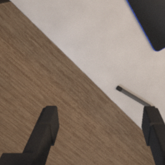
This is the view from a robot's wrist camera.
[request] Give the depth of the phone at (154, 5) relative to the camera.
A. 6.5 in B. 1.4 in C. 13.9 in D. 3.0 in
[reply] C. 13.9 in
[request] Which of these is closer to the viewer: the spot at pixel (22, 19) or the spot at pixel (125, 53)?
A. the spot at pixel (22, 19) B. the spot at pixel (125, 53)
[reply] B. the spot at pixel (125, 53)
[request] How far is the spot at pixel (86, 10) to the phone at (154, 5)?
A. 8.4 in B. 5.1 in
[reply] B. 5.1 in
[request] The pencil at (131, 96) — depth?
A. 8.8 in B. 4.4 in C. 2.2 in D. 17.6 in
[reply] D. 17.6 in
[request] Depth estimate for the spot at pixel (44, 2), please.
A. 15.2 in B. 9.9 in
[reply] A. 15.2 in
